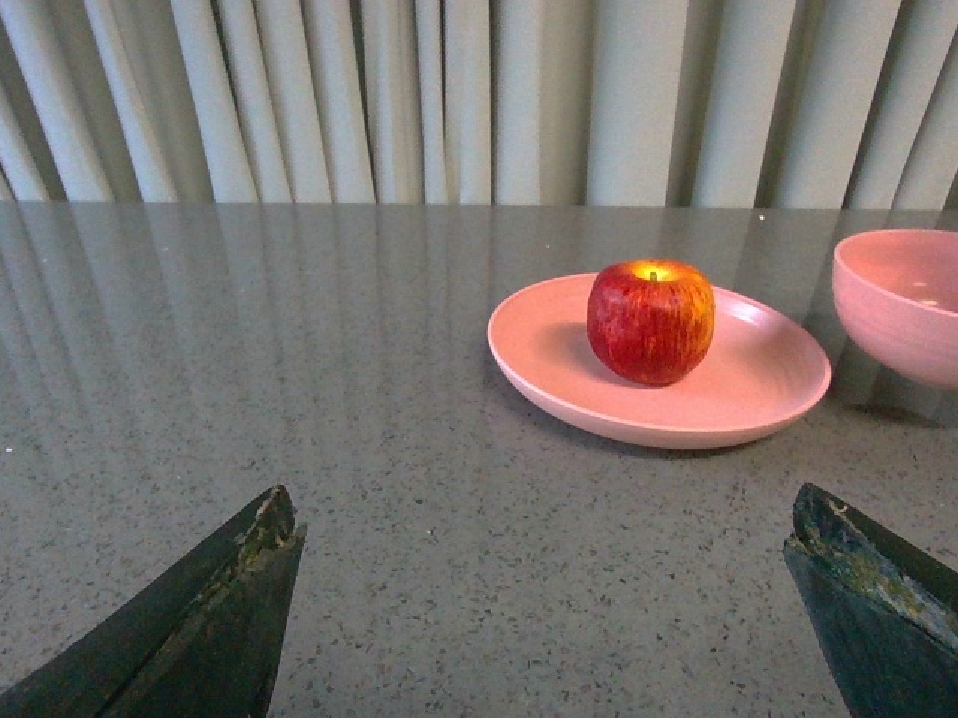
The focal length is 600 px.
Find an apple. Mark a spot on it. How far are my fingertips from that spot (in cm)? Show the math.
Where the fingertips would meet: at (531, 493), depth ≈ 10.2 cm
Apple: at (650, 314), depth ≈ 31.1 cm
Ahead = object depth − fingertip depth = 31.1 − 10.2 = 20.9 cm
Right of the fingertips ≈ 8.1 cm
Down from the fingertips ≈ -4.9 cm
Total distance = √(ahead² + right² + down²) = √(20.9² + 8.1² + (-4.9)²) = 22.9 cm
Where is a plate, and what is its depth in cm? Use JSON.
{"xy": [764, 373], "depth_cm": 35.5}
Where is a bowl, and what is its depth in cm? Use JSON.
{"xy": [892, 275], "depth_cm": 39.2}
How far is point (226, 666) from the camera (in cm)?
7.7
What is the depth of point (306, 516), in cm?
26.1
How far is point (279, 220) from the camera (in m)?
0.650
